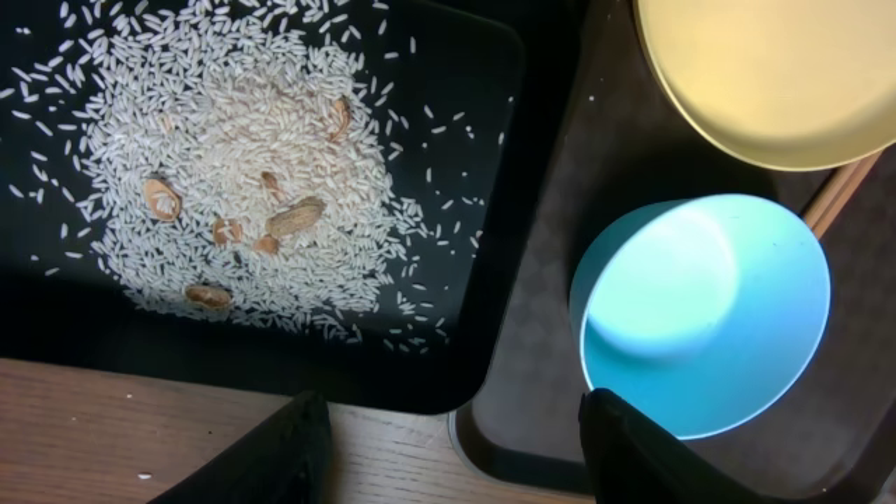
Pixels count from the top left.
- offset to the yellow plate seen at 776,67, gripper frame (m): right 0.160, up 0.057, forward 0.167
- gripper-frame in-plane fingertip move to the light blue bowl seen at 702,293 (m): right 0.138, down 0.057
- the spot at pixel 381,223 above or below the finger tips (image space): above
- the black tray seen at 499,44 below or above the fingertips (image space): above
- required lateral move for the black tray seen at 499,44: right
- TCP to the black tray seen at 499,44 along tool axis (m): 0.153
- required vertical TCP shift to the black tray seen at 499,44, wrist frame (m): up 0.067
